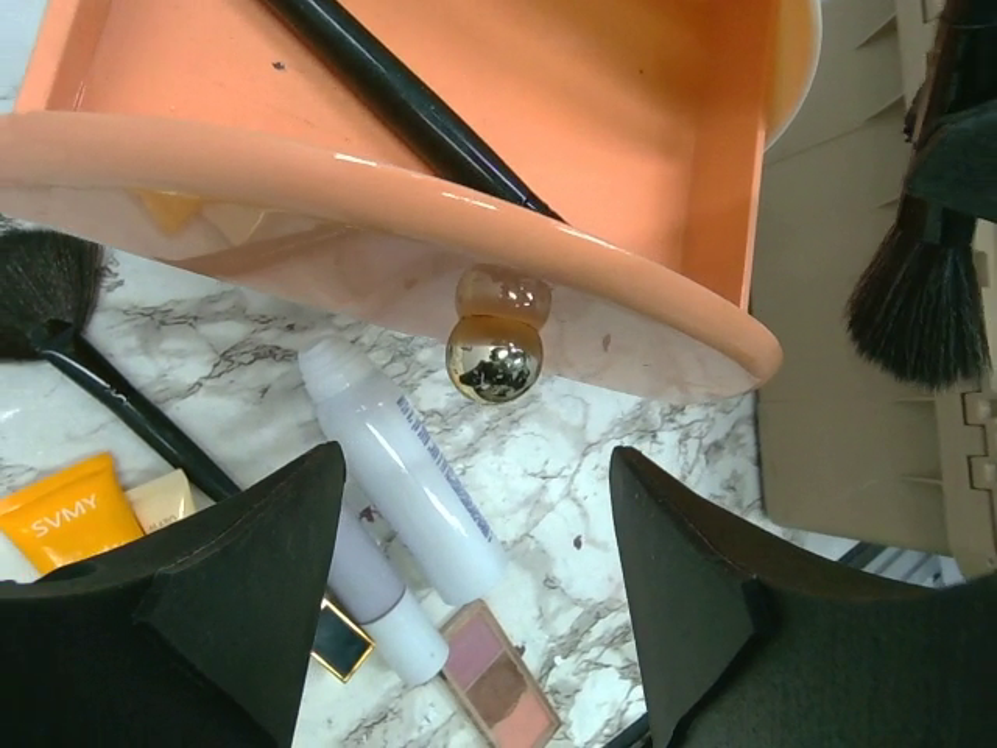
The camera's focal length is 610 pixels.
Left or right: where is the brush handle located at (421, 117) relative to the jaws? left
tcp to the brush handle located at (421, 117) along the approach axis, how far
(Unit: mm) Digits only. 69
